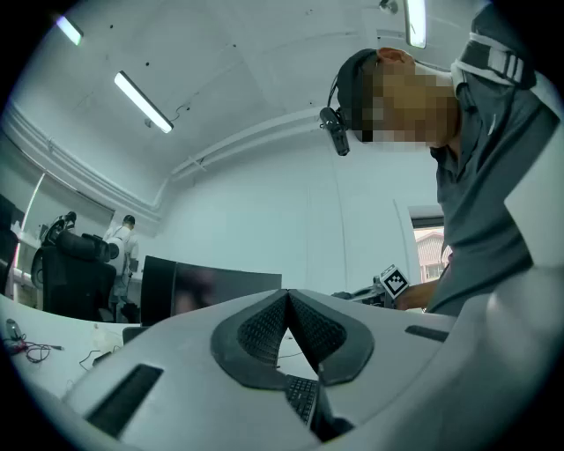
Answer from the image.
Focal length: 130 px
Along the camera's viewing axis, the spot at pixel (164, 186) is 204.0 centimeters out.
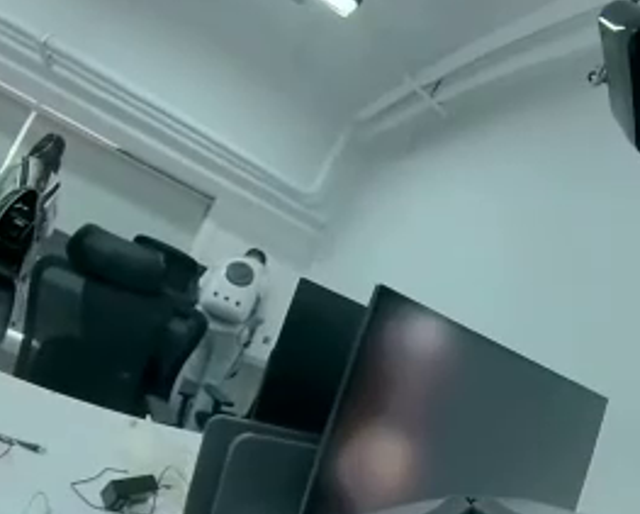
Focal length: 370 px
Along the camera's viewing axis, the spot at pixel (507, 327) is 133.3 centimeters out.
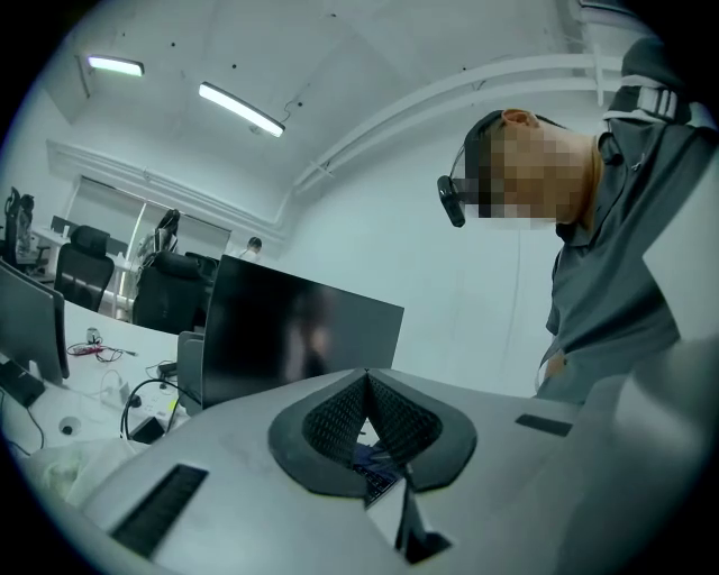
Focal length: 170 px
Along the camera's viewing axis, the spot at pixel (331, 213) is 209.5 centimeters out.
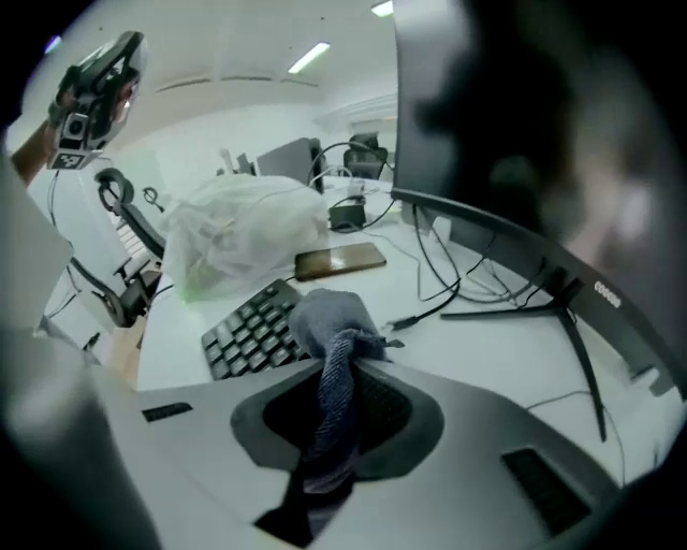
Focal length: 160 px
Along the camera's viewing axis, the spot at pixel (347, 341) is 9.6 centimeters out.
